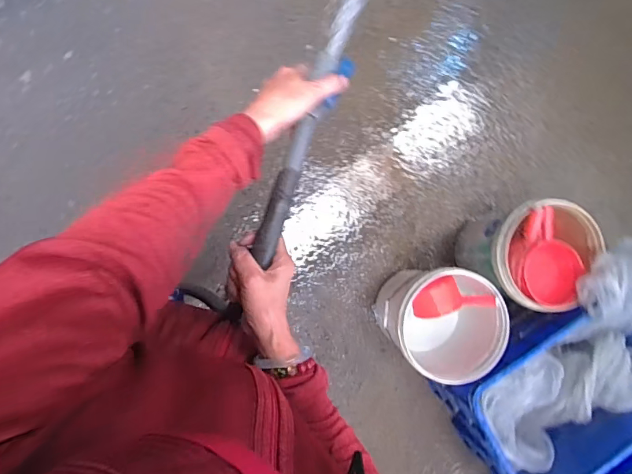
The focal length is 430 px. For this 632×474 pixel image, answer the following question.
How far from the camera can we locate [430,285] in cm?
124.8

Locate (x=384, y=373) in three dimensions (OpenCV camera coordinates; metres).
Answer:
(0.251, 0.499, 1.555)

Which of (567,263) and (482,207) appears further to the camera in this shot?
(482,207)

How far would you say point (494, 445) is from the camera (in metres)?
1.22

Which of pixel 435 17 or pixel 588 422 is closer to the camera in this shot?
pixel 588 422

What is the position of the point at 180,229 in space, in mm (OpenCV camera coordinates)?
(-114, -6, 359)

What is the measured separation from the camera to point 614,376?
135.7cm

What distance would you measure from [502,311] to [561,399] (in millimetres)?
406

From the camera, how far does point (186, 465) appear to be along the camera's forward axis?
0.15m

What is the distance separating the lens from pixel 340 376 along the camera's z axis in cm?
152.9

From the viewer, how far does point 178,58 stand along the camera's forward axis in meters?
1.40

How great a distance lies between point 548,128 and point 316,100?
1468 mm

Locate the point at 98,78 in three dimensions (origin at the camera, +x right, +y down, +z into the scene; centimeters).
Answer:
(-70.5, -51.5, 137.9)

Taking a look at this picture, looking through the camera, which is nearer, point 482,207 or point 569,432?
point 569,432

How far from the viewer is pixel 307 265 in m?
1.48

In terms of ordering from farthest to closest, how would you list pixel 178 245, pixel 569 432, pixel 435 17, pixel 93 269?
1. pixel 435 17
2. pixel 569 432
3. pixel 178 245
4. pixel 93 269

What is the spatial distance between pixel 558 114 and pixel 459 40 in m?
0.46

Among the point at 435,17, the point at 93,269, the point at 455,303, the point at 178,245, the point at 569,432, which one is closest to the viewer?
the point at 93,269

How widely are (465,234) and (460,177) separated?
21.2 cm

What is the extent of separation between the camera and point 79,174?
140.7 cm

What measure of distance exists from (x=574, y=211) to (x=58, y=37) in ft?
5.47

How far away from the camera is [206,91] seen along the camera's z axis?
4.724 feet

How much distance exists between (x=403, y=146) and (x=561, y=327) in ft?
2.54
